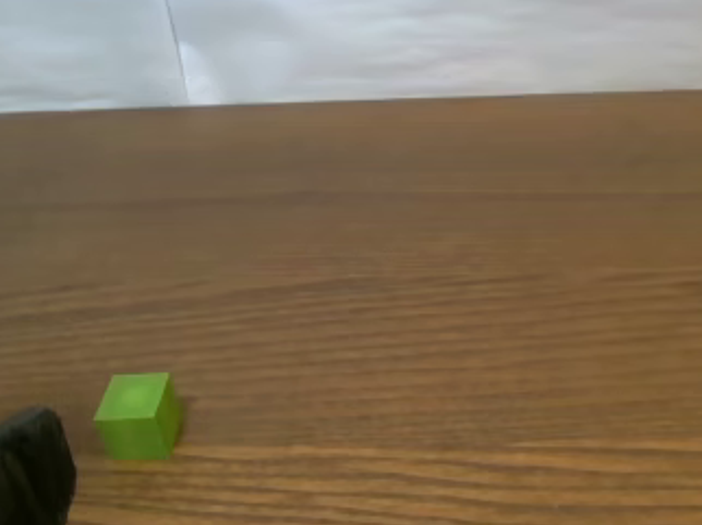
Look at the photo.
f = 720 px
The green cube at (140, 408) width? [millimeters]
37
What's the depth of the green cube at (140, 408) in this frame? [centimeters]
30.9
